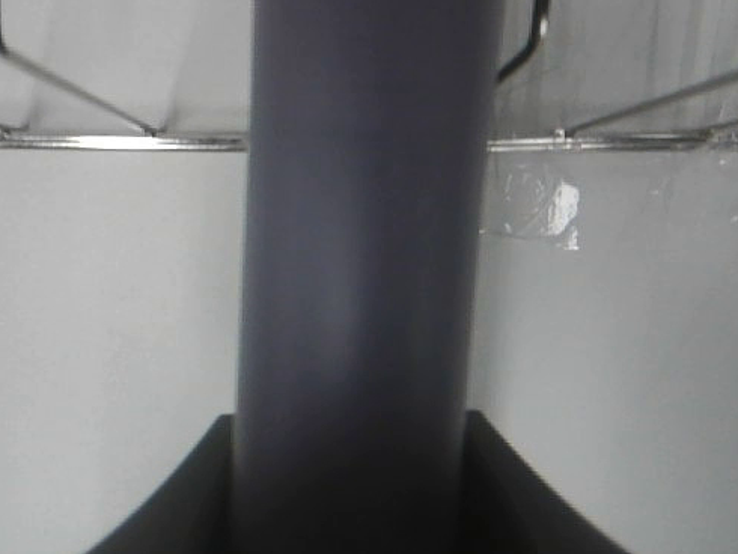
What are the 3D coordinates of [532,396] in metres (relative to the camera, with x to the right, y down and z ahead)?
(0.047, 0.035, 0.220)

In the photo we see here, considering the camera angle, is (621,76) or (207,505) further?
(621,76)

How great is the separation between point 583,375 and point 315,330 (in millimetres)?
149

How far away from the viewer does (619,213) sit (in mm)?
214

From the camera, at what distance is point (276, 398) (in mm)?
92

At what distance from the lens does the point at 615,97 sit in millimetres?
210

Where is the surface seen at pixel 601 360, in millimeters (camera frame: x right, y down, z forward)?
(67, 24, 220)

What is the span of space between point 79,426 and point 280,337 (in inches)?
5.74

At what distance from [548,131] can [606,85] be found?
0.020m

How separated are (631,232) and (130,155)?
14.1 centimetres

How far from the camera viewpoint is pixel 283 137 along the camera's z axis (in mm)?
90

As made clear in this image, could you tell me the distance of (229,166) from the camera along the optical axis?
0.676 feet

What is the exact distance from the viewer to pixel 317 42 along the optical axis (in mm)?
87

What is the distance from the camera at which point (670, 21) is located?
0.681ft

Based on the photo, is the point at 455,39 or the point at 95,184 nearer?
the point at 455,39

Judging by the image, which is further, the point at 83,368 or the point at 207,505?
the point at 83,368

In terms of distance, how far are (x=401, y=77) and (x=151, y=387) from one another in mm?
152

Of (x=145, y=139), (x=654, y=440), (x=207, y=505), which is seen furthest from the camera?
(x=654, y=440)

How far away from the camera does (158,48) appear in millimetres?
200

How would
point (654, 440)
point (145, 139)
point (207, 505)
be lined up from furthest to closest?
point (654, 440) > point (145, 139) > point (207, 505)

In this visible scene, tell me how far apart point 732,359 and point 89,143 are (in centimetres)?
19.1

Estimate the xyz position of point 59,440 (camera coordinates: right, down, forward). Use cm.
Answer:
(-8.8, 4.6, 21.3)

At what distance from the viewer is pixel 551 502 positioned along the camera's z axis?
0.091 m
